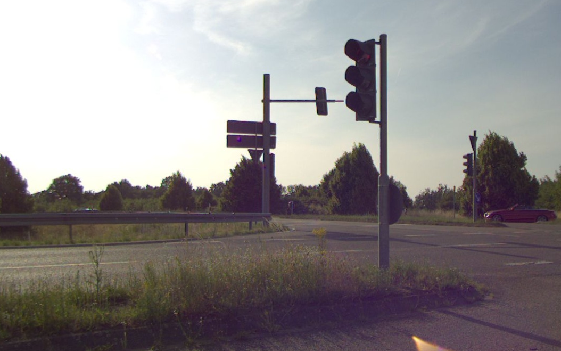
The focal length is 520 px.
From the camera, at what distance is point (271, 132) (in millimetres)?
26495

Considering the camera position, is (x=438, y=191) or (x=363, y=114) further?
(x=438, y=191)

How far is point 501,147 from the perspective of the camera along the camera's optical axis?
1811 inches

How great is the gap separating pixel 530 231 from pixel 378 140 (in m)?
14.7

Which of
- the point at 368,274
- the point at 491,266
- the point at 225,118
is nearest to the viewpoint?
the point at 368,274

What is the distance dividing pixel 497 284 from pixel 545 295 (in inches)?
37.2

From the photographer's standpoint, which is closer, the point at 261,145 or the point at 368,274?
the point at 368,274

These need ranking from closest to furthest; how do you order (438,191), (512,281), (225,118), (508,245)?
(512,281)
(508,245)
(225,118)
(438,191)

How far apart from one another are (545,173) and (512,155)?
106 feet

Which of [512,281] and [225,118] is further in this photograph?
[225,118]

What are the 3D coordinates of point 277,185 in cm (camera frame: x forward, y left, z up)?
(6761, 32, -129)

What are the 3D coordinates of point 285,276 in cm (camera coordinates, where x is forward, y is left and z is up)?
(669, -7, -125)

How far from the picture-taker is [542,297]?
7318 mm

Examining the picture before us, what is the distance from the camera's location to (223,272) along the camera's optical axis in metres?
6.10

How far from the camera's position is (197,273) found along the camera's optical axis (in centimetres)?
593

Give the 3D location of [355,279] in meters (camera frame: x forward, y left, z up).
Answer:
(6.89, -1.00, -1.33)

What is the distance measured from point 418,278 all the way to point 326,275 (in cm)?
154

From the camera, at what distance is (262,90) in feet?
85.6

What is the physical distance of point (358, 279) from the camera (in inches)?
272

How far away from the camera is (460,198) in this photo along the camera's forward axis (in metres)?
47.7

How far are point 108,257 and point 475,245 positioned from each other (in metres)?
9.41

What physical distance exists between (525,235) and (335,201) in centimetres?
3931

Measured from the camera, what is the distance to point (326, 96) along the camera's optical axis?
89.4ft
